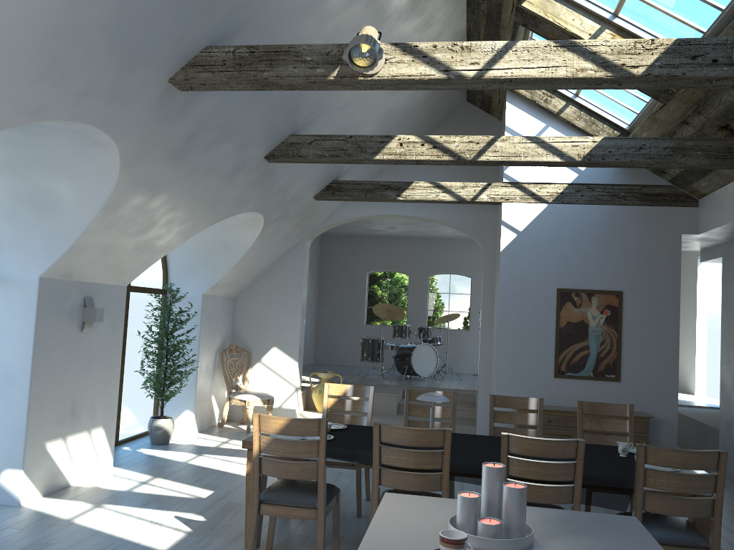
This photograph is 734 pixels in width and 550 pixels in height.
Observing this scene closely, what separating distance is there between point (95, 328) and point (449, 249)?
9.36 meters

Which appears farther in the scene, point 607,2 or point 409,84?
point 607,2

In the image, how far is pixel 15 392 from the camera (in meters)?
5.07

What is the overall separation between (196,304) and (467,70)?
18.0 ft

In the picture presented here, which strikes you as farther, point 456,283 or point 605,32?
point 456,283

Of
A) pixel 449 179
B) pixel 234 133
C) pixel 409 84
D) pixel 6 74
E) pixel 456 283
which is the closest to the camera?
pixel 6 74

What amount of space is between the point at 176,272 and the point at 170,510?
3.86 m

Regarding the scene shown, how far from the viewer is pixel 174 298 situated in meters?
7.70

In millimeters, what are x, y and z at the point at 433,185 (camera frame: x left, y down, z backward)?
(-815, -1106, -7818)

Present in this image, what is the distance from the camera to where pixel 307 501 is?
3.93 meters

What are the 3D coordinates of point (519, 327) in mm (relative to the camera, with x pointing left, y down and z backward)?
(-1801, 623, -7516)

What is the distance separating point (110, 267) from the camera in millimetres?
5829

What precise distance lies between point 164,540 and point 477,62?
381 centimetres

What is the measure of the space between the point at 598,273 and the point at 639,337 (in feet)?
2.81

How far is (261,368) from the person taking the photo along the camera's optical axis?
9.28 m

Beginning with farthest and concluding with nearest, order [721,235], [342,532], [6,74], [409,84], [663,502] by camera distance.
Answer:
[721,235] > [342,532] > [409,84] > [663,502] > [6,74]

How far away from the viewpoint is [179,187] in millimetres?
5448

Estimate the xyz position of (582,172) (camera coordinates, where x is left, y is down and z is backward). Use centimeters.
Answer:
(-255, -121, -753)

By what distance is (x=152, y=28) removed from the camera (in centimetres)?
366

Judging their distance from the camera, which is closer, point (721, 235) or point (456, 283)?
point (721, 235)

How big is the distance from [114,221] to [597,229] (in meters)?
5.28

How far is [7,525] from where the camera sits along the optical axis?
4.57 m

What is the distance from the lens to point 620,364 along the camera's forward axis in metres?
7.30
